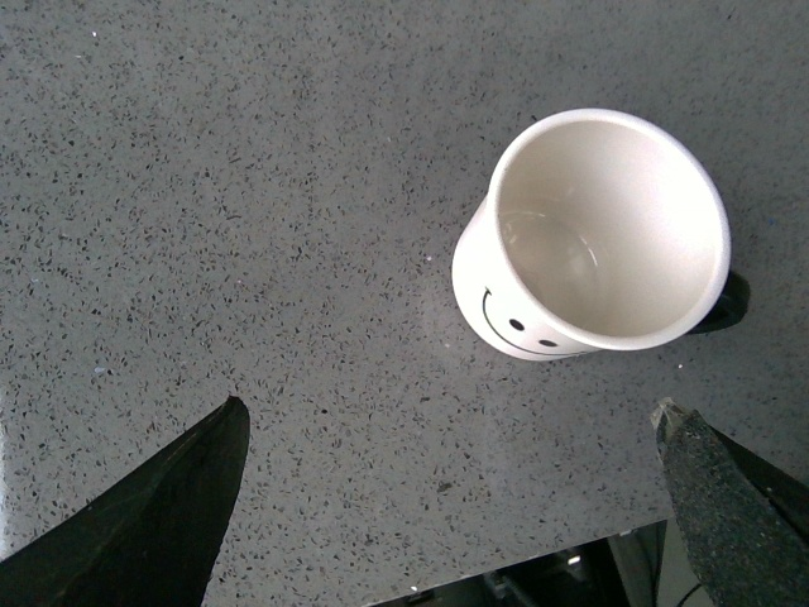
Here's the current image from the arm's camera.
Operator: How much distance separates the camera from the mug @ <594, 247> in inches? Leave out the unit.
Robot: 10.5
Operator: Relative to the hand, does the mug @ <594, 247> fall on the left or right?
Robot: right
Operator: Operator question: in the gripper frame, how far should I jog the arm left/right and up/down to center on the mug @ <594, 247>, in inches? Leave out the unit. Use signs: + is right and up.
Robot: [3.7, -1.4]
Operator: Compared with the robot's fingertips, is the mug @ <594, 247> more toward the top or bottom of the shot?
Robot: top
